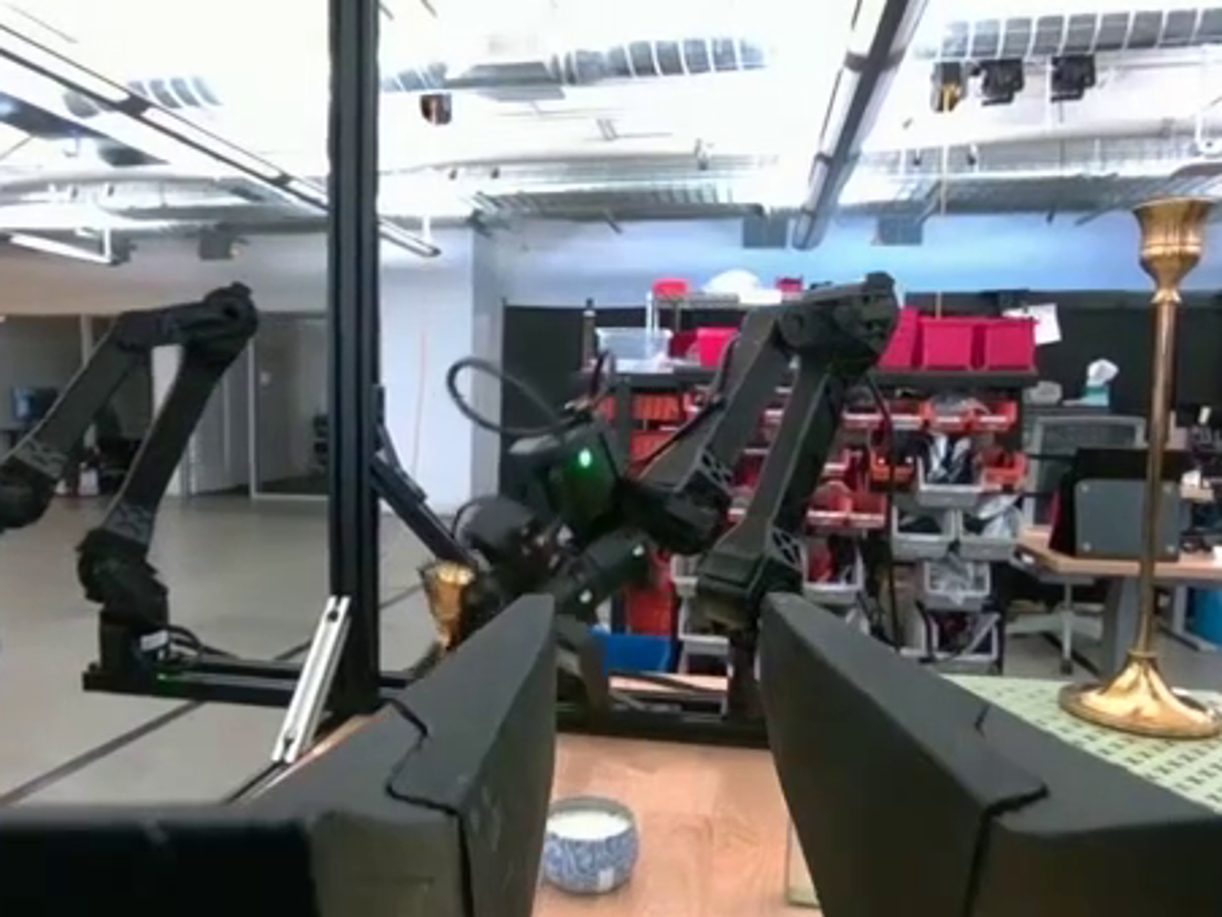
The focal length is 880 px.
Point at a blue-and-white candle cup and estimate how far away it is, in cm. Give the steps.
Position in the image: (593, 823)
Edges: (590, 799), (590, 894)
Size in the image = 894 - 799 = 95 px
Physical size ≈ 5.9 cm
Depth = focal length · physical size / size in the image = 880 · 5.9 / 95 = 54.7 cm
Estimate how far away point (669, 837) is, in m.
0.579
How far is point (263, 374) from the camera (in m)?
4.986
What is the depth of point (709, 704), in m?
0.784
